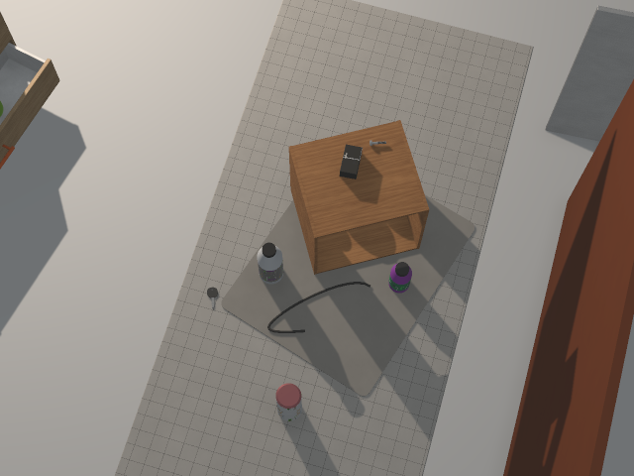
From the lens, the can seen at 288,402 is about 2.33 meters away.
The depth gap between the bottle seen at 270,264 and the farther spot at 541,313 is 0.94 meters.
The spot at 347,248 lies at roughly 2.58 meters from the camera.
The z-distance from the camera to the spot at 285,310 is 2.53 meters.
The spot at 393,251 lies at roughly 2.58 meters from the camera.
The segment joining the can seen at 288,402 and the bottle seen at 270,264 has a length of 0.31 meters.
